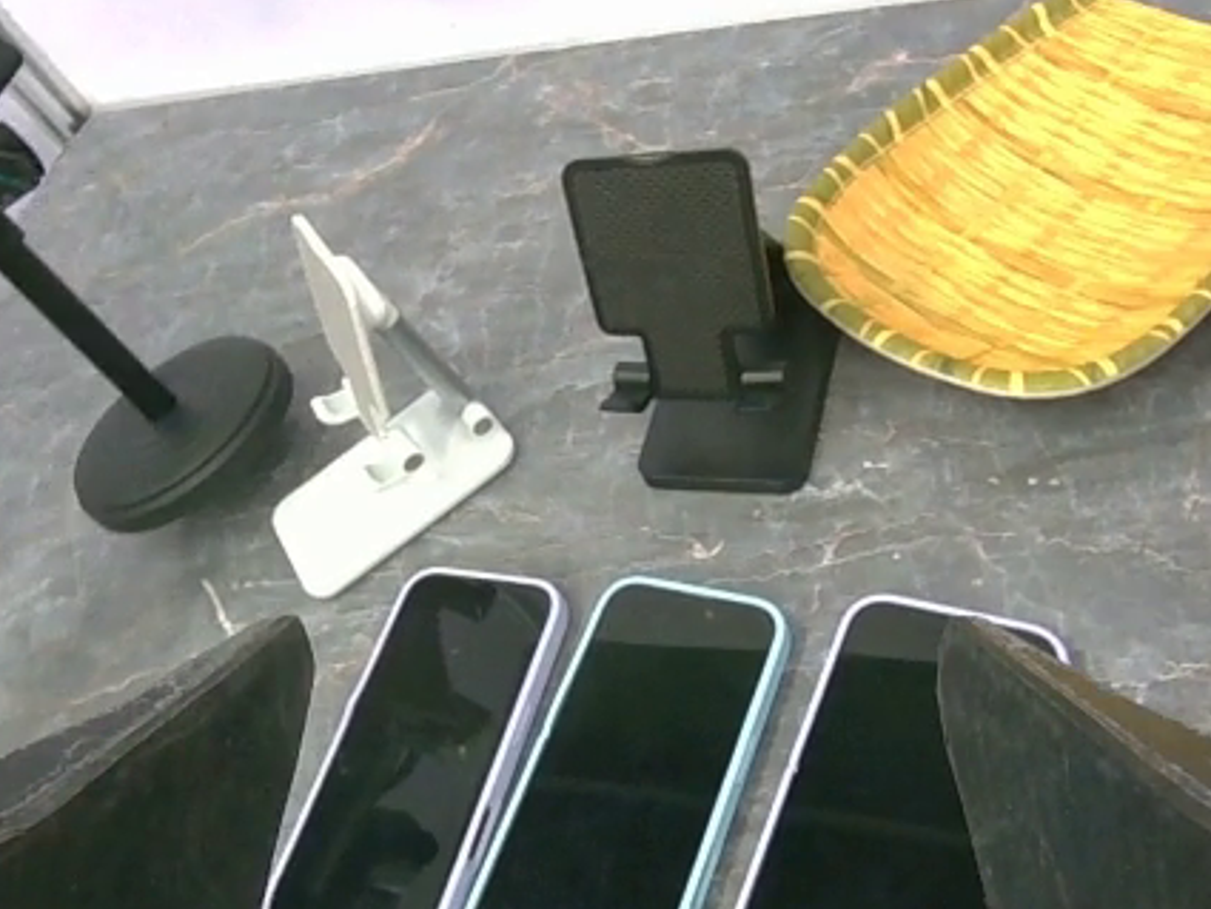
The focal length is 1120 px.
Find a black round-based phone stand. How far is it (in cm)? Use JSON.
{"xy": [149, 471], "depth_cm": 48.8}
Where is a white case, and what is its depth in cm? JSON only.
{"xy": [505, 765], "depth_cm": 39.4}
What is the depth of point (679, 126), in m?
0.579
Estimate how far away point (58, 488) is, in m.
0.592
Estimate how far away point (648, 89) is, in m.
0.608
